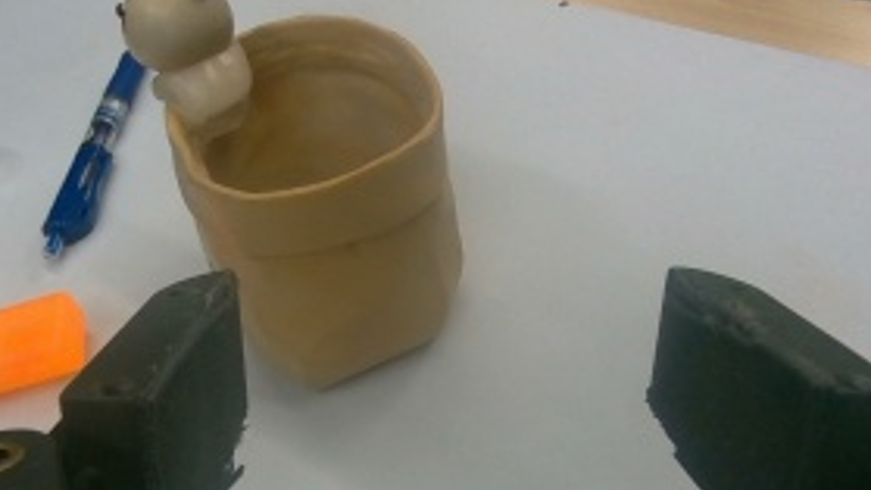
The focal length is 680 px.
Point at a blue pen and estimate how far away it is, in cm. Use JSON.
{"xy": [70, 223], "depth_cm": 24.9}
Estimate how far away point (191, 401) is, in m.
0.08
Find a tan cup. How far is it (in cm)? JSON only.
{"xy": [316, 191], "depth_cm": 14.3}
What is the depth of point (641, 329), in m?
0.21
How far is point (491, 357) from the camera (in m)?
0.20
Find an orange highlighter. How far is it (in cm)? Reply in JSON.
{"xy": [14, 344], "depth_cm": 20.1}
